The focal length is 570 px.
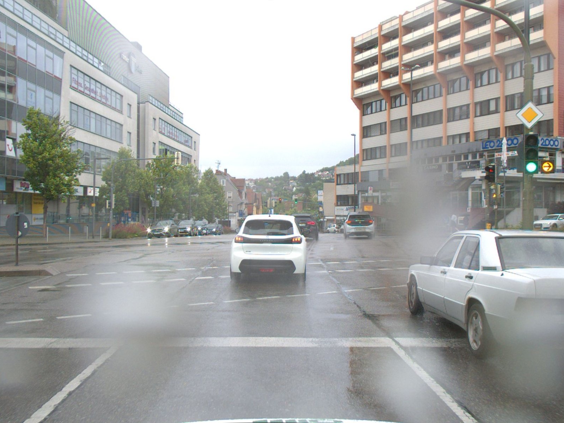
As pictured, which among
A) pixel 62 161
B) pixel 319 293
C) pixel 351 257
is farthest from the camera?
pixel 62 161

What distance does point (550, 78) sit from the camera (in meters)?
67.0

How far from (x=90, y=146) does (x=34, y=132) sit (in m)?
18.5

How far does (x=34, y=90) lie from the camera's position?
4915cm

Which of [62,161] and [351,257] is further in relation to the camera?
[62,161]

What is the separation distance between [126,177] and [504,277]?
57830 mm

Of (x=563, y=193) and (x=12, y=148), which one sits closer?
(x=12, y=148)

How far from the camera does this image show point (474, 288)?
6.47m

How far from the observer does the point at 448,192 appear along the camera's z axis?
66485 millimetres

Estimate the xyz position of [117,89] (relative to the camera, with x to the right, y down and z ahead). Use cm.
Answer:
(-2027, -1437, 6965)

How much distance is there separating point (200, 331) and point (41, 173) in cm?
4139

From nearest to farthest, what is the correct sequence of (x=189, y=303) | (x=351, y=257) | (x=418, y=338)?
(x=418, y=338)
(x=189, y=303)
(x=351, y=257)

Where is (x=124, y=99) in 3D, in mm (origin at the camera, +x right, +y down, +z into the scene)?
(-20166, -13593, 72231)

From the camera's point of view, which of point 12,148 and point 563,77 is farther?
point 563,77

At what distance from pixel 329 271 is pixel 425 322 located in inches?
250

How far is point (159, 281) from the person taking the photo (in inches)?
486

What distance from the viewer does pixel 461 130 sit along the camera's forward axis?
7898cm

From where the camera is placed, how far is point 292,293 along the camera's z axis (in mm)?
11638

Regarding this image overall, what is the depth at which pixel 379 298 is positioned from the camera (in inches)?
412

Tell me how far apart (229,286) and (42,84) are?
44842 millimetres

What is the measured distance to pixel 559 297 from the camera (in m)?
5.19

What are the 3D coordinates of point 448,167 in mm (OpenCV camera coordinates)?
(21322, -5393, 73613)

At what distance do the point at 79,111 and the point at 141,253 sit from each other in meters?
42.6
